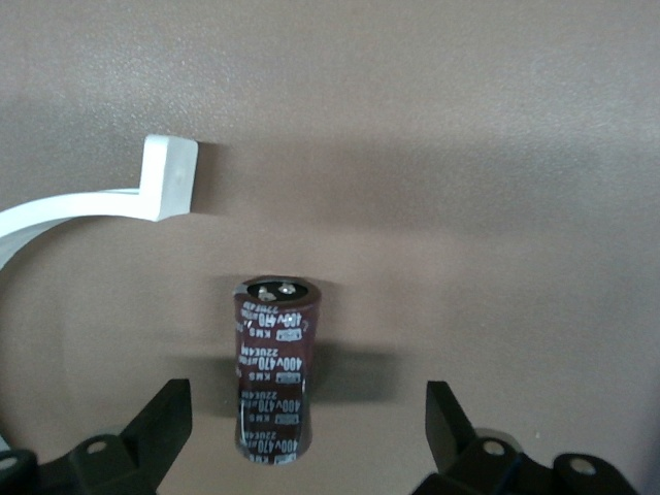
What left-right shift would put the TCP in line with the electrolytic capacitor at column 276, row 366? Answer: Just about 0.8 cm left.
